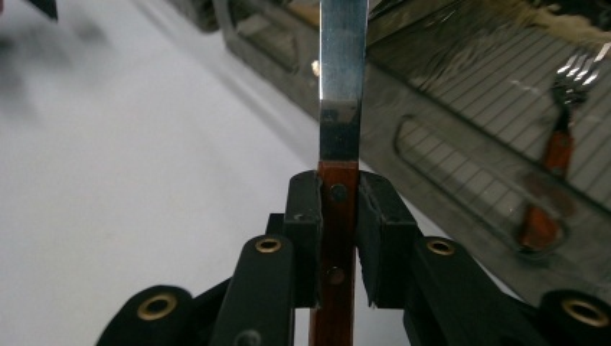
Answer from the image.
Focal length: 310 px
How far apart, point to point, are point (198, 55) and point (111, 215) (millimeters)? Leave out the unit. 170
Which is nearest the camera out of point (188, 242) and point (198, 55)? point (188, 242)
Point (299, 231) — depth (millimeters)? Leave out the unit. 71
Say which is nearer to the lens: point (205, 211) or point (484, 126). point (205, 211)
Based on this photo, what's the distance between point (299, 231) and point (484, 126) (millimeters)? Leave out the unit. 211
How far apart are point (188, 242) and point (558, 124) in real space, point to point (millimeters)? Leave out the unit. 267
